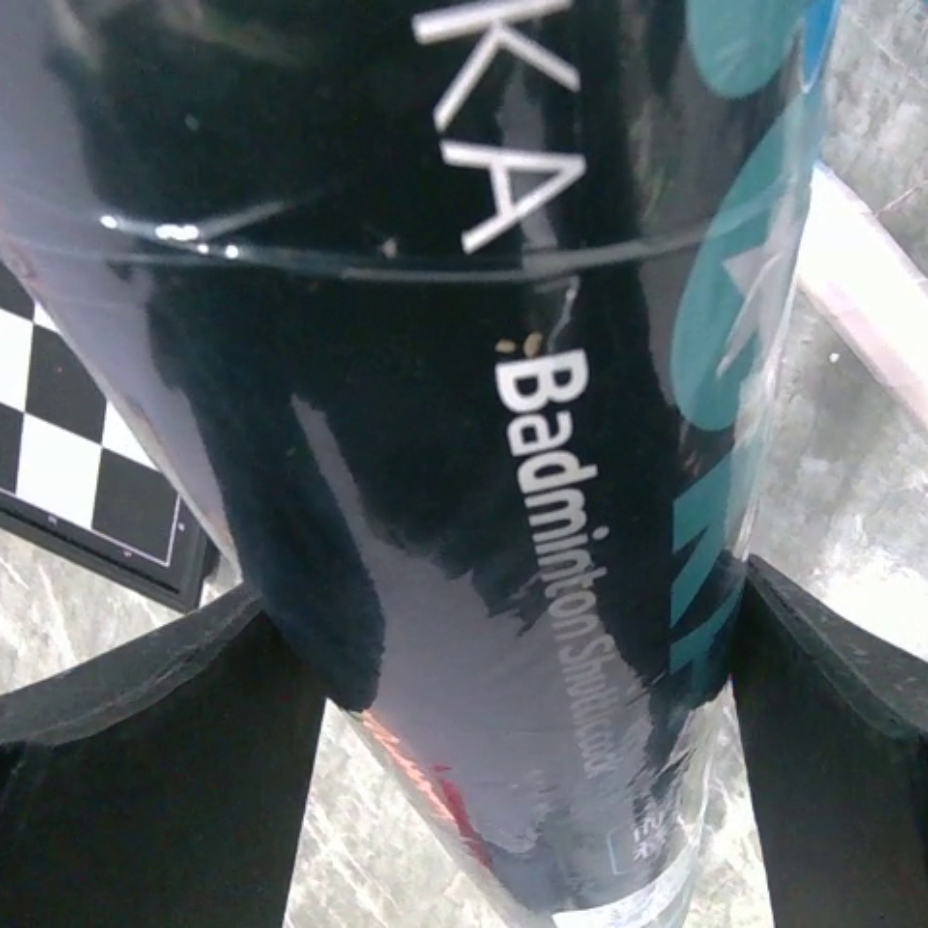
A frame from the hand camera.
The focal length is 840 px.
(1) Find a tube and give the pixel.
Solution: (472,387)
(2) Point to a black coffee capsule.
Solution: The camera can't see the black coffee capsule from here.
